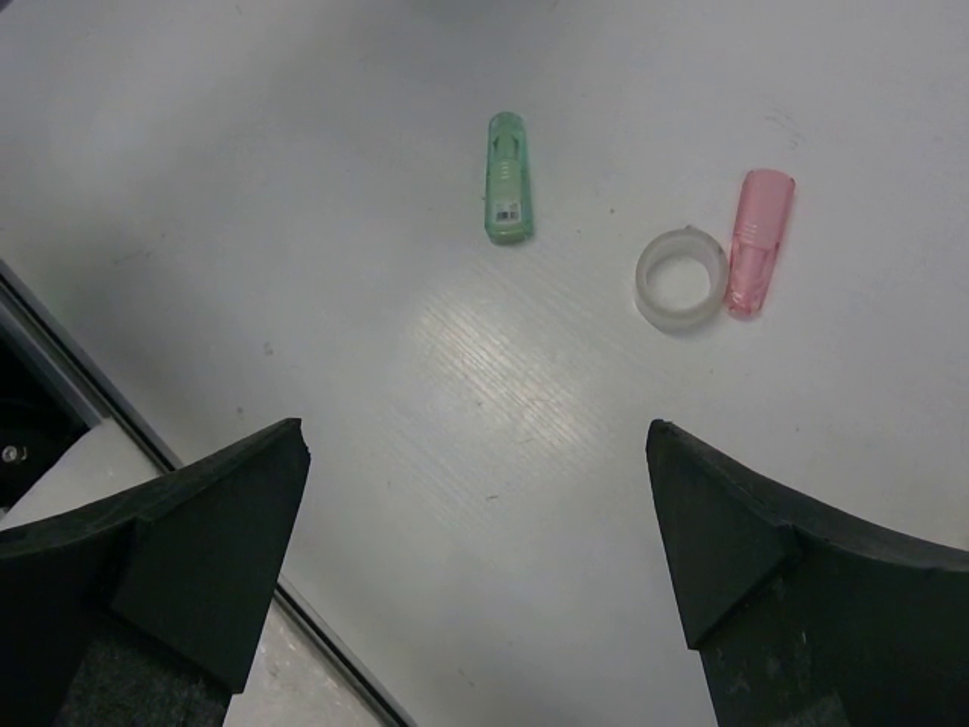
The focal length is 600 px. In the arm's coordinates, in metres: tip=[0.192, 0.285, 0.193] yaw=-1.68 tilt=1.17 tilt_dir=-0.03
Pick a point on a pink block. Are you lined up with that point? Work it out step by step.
Pink block: at (756, 240)
Spot straight below the gripper: (545, 489)
Gap right in the picture ≈ 0.118 m
Gap up in the picture ≈ 0.132 m
Picture right, in the arm's axes = (cos(yaw), sin(yaw)) = (cos(-1.68), sin(-1.68)) = (-0.109, -0.994)
Picture up, in the arm's axes = (-sin(yaw), cos(yaw)) = (0.994, -0.109)
Move = gap right × picture right + gap up × picture up = 0.118 × (-0.109, -0.994) + 0.132 × (0.994, -0.109) = (0.118, -0.132) m
Goal = tip + move = (0.192, 0.285) + (0.118, -0.132) = (0.310, 0.153) m
Length of the move = √(0.118² + (-0.132)²) = 0.177 m
Lined up (within 0.02 m)? 0.177 ≥ 0.02, so no
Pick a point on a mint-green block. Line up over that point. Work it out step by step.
Mint-green block: at (506, 199)
Spot straight below the gripper: (545, 489)
Gap right in the picture ≈ -0.018 m
Gap up in the picture ≈ 0.166 m
Picture right, in the arm's axes = (cos(yaw), sin(yaw)) = (cos(-1.68), sin(-1.68)) = (-0.109, -0.994)
Picture up, in the arm's axes = (-sin(yaw), cos(yaw)) = (0.994, -0.109)
Move = gap right × picture right + gap up × picture up = -0.018 × (-0.109, -0.994) + 0.166 × (0.994, -0.109) = (0.167, 0.000) m
Goal = tip + move = (0.192, 0.285) + (0.167, 0.000) = (0.359, 0.285) m
Length of the move = √(0.167² + 0.000²) = 0.167 m
Lined up already (within 0.02 m)? 0.167 ≥ 0.02, so no
